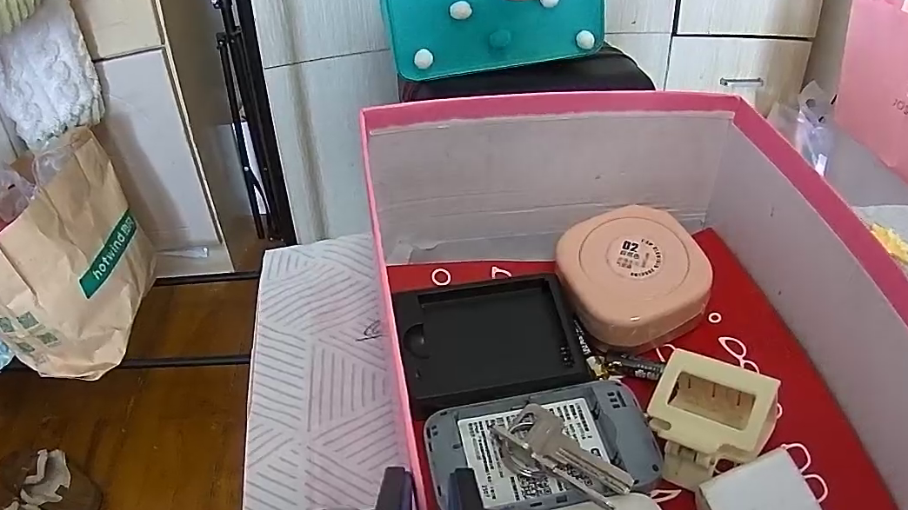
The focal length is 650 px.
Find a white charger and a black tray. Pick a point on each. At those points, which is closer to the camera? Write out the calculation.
White charger: pixel (761, 507), depth: about 21.8 cm
Black tray: pixel (476, 342), depth: about 30.3 cm
Compare the depths: 21.8 < 30.3
Closer to the camera: white charger
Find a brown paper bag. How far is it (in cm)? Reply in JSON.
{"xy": [65, 275], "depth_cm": 86.7}
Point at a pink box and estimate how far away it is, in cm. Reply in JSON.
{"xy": [466, 178], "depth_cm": 32.1}
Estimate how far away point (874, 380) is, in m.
0.230
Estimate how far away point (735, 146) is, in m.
0.311
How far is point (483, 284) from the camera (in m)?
0.315
